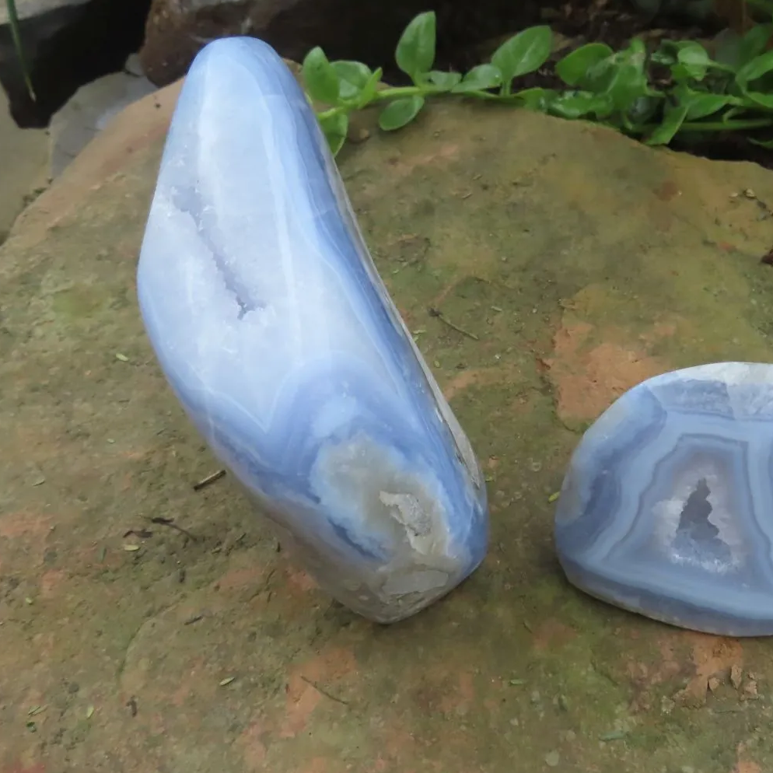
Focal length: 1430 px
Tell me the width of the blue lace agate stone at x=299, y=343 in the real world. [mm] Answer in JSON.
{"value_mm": 46}
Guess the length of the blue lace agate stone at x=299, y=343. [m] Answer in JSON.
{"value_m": 0.115}
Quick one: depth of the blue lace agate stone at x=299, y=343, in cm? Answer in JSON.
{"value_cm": 27.0}
